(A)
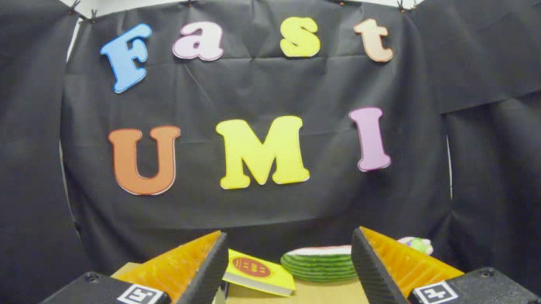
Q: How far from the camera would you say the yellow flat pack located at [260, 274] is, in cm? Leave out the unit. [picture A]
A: 67.9
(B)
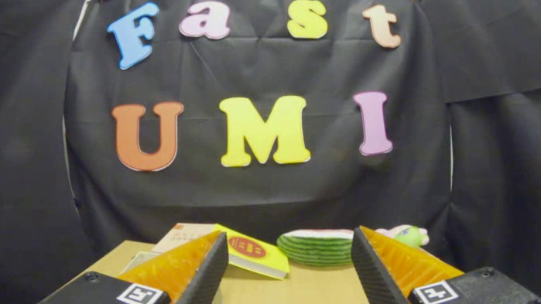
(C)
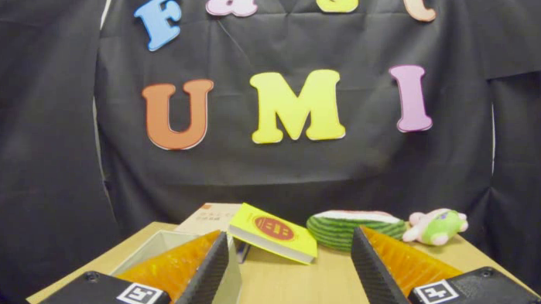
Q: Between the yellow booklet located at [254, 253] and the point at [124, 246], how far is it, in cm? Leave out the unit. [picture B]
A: 57.2
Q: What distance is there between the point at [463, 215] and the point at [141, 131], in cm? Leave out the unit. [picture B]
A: 150.7
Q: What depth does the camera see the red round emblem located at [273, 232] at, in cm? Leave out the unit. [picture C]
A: 69.2
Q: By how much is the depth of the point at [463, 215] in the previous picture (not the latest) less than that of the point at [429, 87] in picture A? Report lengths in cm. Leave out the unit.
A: 13.3
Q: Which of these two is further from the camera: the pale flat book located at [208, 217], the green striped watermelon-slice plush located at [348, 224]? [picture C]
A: pale flat book
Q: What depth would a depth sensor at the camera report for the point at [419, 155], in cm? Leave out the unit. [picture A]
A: 98.4
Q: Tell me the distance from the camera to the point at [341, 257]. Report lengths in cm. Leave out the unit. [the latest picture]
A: 67.9
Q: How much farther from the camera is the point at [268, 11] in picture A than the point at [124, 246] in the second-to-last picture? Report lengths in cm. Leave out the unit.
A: 18.1
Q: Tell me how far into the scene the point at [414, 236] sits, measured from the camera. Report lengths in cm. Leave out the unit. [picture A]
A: 94.7
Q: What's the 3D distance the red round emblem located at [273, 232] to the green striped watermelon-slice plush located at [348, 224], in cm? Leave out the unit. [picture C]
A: 21.5
